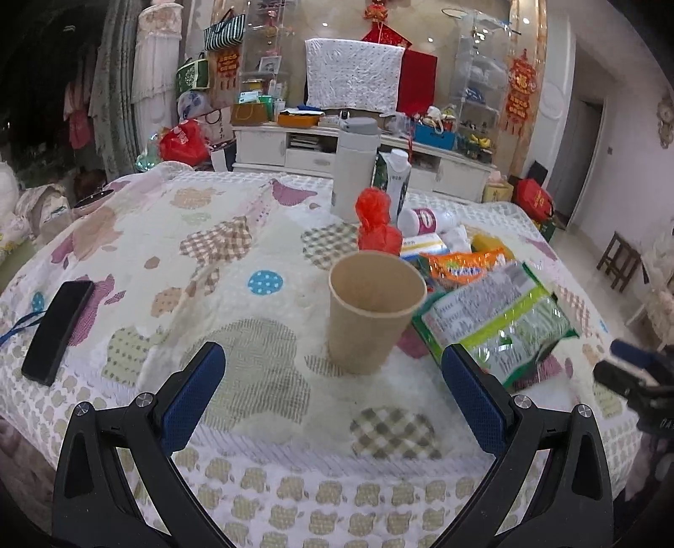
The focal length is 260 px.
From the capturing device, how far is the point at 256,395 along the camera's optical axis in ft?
0.60

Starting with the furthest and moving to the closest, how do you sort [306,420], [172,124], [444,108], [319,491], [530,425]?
1. [172,124]
2. [444,108]
3. [306,420]
4. [319,491]
5. [530,425]

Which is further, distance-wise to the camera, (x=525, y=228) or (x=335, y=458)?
(x=525, y=228)

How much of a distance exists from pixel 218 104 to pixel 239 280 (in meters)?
2.20

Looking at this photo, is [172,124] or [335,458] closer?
[335,458]

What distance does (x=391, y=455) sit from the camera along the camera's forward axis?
15.4cm

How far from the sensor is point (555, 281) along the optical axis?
360mm

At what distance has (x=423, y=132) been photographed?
4.847ft

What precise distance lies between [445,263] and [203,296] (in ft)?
0.92

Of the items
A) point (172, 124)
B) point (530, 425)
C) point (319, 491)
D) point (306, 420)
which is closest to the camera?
point (530, 425)

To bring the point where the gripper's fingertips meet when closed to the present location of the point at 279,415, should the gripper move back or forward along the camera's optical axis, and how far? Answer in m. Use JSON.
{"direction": "forward", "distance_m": 0.043}

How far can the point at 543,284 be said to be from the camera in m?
0.35

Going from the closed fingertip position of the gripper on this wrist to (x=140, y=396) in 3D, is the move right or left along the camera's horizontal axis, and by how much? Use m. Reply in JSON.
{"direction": "left", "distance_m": 0.063}

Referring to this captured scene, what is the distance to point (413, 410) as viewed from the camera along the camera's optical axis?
0.602 ft

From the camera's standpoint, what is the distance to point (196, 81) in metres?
1.42

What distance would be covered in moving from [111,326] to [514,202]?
2.25 meters

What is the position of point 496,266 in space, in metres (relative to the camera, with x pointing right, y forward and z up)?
(0.211, 0.289, 0.013)

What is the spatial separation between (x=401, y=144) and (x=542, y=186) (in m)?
1.56

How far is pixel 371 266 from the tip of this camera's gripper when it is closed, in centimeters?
9.5

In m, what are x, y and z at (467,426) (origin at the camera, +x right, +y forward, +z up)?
(0.112, 0.169, -0.125)

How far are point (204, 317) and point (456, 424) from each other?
0.820ft

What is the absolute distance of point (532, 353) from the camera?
153mm

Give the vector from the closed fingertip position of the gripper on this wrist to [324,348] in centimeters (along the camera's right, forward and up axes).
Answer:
(-0.8, 9.4, -3.0)

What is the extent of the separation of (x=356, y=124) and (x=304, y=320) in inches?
11.18

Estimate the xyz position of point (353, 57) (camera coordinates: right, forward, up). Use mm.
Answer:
(152, 1449, 1649)

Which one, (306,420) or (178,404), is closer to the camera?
(178,404)

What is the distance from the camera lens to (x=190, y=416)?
7.0cm
